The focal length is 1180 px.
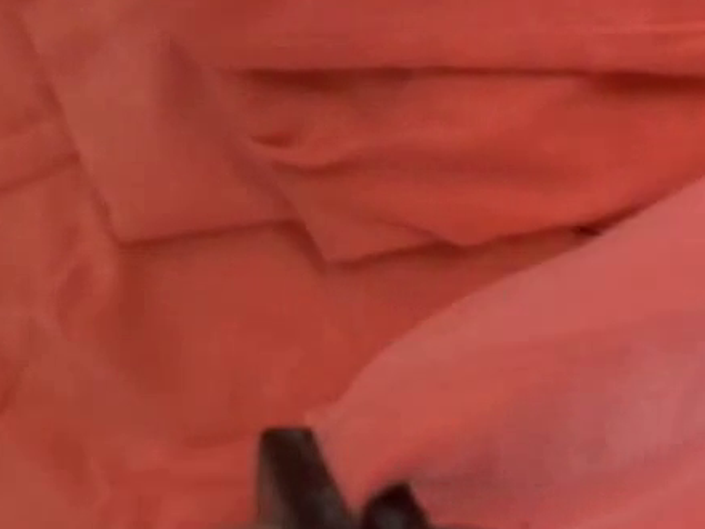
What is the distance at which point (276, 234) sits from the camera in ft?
1.02

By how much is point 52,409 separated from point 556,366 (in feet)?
0.69

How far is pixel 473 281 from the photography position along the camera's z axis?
305 mm

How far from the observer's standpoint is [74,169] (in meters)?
0.32

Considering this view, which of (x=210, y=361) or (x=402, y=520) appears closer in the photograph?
(x=402, y=520)

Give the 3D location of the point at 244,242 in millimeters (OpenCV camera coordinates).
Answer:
(-29, -6, 314)

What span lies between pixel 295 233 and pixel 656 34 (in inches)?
3.72

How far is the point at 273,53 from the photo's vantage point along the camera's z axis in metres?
0.28

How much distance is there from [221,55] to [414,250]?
0.07m

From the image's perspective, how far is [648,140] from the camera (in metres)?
0.28

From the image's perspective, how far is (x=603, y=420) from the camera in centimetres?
16.8

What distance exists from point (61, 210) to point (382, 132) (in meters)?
0.10

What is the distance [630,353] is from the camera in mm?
164

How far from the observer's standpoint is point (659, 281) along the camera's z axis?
16.5 cm

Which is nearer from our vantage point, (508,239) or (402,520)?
(402,520)

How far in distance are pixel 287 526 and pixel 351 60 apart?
0.16m

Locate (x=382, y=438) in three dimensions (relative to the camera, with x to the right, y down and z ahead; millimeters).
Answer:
(4, 23, 156)

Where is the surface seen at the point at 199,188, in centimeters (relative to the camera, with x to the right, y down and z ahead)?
(-4.0, -2.0, 30.9)

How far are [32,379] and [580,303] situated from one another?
0.21 m

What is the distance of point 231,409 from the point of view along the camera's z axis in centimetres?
32.1
